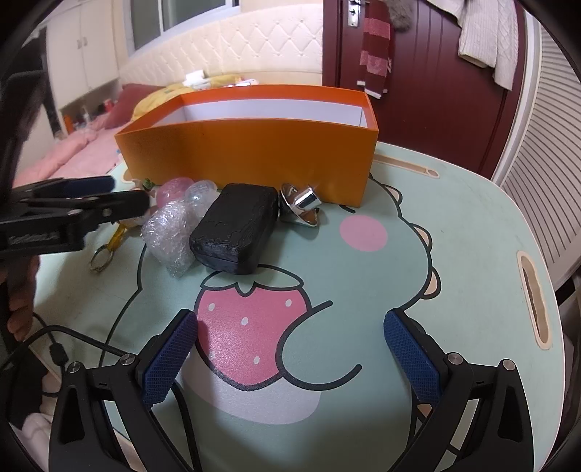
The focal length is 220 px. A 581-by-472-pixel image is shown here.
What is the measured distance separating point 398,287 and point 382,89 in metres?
0.780

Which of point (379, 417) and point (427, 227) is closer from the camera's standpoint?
point (379, 417)

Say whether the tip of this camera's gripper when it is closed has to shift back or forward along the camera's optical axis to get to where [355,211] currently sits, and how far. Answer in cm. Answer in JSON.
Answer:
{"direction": "forward", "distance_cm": 3.9}

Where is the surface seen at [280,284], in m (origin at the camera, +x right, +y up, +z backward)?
(-0.005, -0.022, -0.129)

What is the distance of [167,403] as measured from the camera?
0.081 meters

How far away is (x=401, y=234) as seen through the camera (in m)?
0.154

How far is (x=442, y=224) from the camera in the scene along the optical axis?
0.527 ft

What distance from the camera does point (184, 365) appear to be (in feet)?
0.318

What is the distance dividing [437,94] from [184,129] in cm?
88.1

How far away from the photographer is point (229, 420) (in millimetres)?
80

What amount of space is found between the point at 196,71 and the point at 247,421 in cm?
137.6

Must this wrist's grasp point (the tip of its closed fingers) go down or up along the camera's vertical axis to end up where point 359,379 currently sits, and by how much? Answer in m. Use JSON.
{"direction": "down", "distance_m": 0.029}

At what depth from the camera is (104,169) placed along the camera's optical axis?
1.569 ft

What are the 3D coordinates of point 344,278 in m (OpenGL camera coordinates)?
(0.032, -0.019, -0.131)

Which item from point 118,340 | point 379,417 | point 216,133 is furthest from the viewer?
point 216,133

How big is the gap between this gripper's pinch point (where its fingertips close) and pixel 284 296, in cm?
1.1

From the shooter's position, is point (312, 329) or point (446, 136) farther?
point (446, 136)

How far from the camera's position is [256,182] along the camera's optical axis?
0.171 metres

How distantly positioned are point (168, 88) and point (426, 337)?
1360 mm

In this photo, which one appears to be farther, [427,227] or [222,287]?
[427,227]

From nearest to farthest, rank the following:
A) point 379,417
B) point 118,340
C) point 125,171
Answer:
point 379,417
point 118,340
point 125,171

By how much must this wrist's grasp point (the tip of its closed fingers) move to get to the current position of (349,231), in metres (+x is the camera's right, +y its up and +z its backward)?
(0.041, 0.048, -0.026)

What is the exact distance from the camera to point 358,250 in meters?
0.145

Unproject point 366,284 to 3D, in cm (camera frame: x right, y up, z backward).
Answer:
(4.6, -2.2, -12.8)

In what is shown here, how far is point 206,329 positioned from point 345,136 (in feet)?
0.461

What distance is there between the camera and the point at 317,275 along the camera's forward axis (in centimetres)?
13.3

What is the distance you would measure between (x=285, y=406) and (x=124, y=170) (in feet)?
1.079
